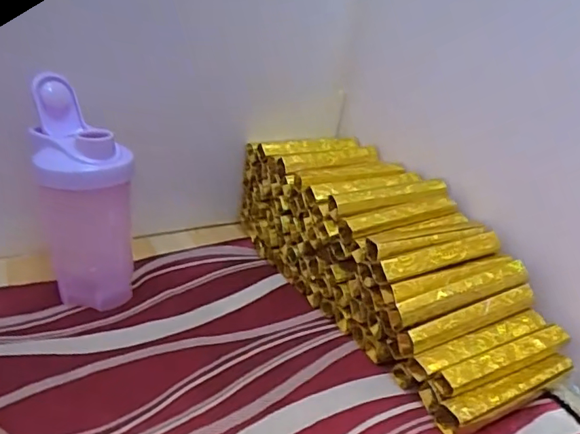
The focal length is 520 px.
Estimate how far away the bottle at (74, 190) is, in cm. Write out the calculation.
Endpoints: (62, 76), (76, 305)
Actual span ≈ 22.1 cm
Span in pixels = √((76 − 62)² + (305 − 76)²) = 229 px
Depth = focal length × actual span / span in pixels = 520 × 22.1 / 229 = 50.2 cm
